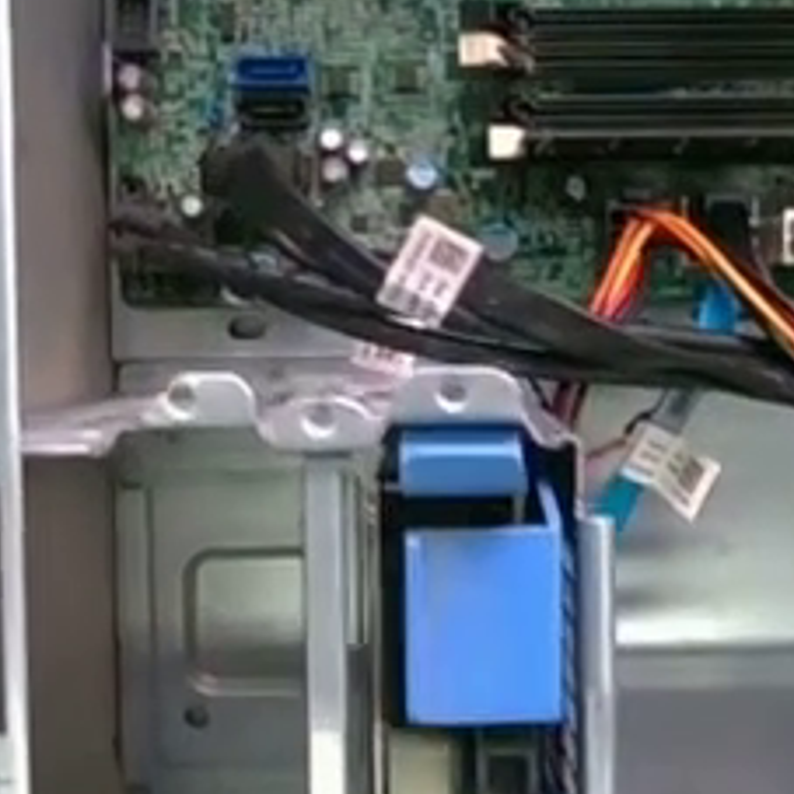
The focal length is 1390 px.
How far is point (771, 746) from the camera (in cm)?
34.5
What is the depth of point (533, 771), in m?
0.192
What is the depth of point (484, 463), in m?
0.181
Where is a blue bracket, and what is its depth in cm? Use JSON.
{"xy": [484, 589], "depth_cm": 18.6}
